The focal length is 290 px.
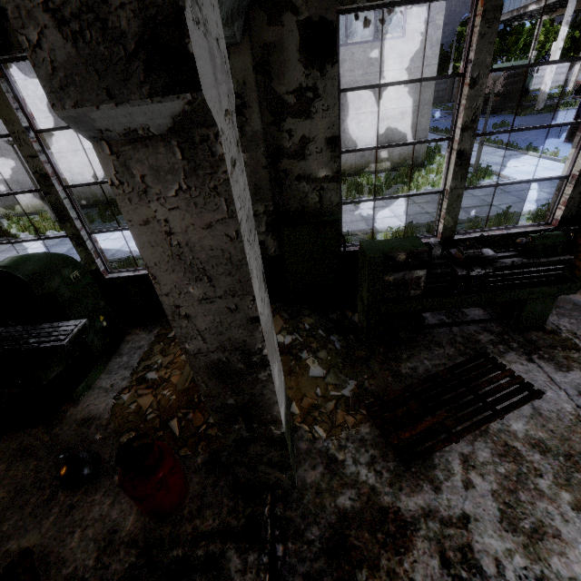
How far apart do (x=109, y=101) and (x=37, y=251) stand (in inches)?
487

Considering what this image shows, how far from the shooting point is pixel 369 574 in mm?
2418

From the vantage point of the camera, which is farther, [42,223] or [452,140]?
[42,223]

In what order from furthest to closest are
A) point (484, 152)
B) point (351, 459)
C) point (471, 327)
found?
point (484, 152), point (471, 327), point (351, 459)

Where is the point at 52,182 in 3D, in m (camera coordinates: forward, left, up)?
(4.39, 3.60, 1.64)

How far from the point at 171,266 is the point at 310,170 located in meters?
3.43

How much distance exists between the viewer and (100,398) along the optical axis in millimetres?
4293

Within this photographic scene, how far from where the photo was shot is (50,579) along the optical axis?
103 inches

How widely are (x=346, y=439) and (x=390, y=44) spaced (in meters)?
14.3

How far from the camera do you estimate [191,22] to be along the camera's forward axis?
0.97 m

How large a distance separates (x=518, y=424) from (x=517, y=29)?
218ft

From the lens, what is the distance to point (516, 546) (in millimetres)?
2461

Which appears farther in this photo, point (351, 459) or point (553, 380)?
point (553, 380)

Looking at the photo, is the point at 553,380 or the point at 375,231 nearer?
the point at 553,380

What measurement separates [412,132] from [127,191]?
14833 mm

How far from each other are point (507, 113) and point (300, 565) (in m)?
36.3

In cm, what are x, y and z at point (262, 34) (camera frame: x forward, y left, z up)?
(353, 34, 310)

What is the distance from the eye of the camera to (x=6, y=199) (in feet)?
46.6

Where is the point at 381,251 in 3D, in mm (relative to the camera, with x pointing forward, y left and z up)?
(3783, -1188, 502)

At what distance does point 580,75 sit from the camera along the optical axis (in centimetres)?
4622

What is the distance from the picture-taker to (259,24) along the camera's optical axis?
3475mm

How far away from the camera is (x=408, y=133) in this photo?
1307 centimetres

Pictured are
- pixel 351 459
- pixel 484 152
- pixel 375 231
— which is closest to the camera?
pixel 351 459
